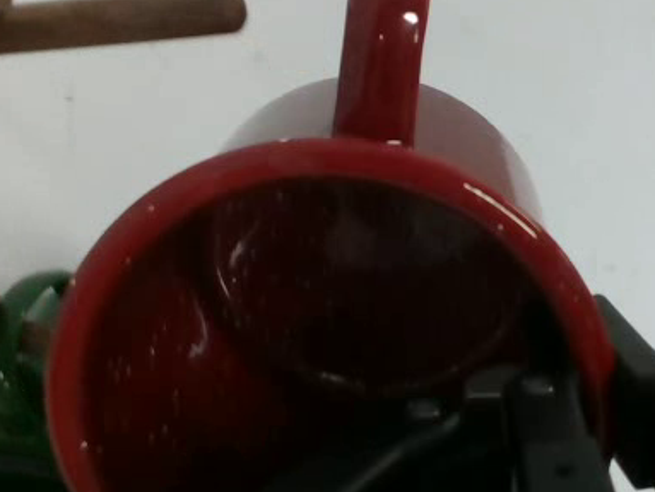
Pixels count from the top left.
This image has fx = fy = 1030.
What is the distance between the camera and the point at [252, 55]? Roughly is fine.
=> 59cm.
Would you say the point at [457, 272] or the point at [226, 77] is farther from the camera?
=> Farther: the point at [226, 77]
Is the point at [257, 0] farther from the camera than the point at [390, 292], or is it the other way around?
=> Probably the point at [257, 0].
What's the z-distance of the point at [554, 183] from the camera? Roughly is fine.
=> The depth is 60cm.
